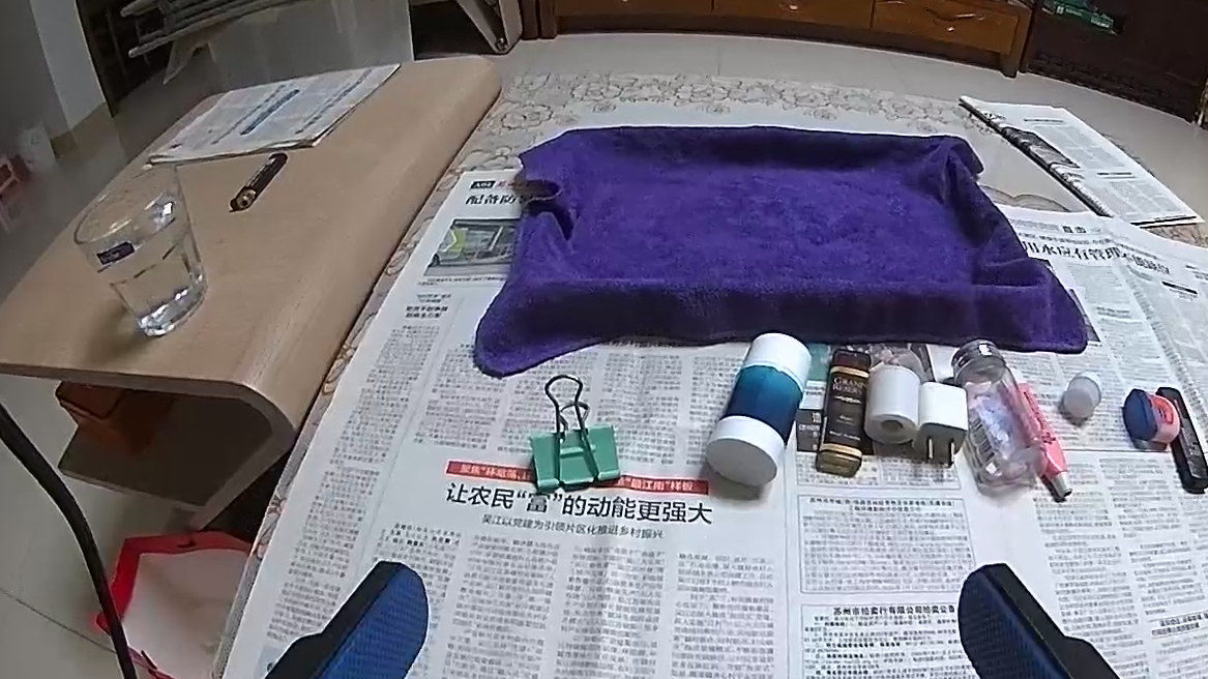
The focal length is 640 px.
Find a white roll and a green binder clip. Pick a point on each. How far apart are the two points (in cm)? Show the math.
White roll: at (890, 393), depth: about 31.5 cm
Green binder clip: at (568, 460), depth: about 30.1 cm
Gap in the image plane: about 16.3 cm
Depth gap = 31.5 - 30.1 = 1.4 cm
Straight-line distance = sqrt(gap in the image plane^2 + depth gap^2) = sqrt(16.3^2 + 1.4^2) = 16.4 cm
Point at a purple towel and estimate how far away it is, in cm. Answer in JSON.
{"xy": [695, 235], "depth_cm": 43.7}
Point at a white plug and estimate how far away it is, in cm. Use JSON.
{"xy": [942, 408], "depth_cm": 31.2}
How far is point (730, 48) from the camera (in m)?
1.890
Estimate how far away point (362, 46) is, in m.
1.235
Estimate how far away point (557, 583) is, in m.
0.270
